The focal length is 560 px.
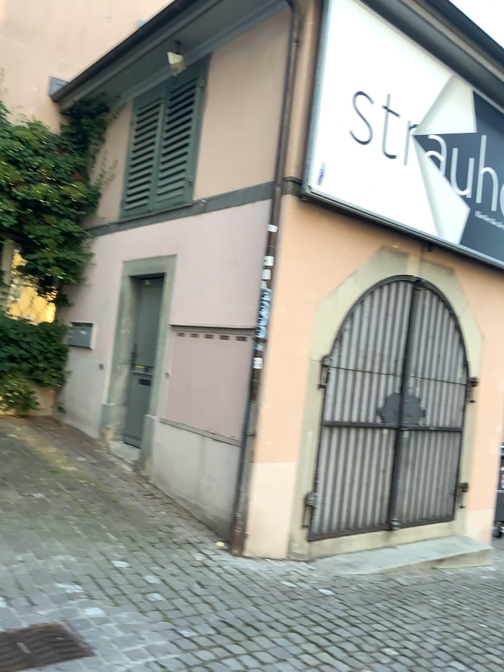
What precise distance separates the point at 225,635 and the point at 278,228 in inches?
115

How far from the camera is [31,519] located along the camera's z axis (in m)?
3.99

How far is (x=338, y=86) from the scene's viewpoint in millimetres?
4609

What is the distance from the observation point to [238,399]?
456cm

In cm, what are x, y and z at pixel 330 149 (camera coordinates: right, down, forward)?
(66, -147, 460)

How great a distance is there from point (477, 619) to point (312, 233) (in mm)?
3189

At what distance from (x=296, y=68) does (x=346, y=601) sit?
409 centimetres

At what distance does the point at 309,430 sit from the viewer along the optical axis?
4.98 m

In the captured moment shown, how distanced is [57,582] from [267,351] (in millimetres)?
2211

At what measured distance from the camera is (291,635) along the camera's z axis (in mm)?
3111

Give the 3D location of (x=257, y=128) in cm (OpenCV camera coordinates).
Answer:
(5, -177, 495)

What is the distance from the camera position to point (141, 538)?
414 cm

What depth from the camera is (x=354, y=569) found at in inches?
183

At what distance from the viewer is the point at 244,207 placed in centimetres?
479

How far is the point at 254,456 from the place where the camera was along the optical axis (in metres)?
4.46

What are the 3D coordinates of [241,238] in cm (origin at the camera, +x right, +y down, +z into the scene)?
(-8, -76, 475)

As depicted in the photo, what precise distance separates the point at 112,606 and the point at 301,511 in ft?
7.45
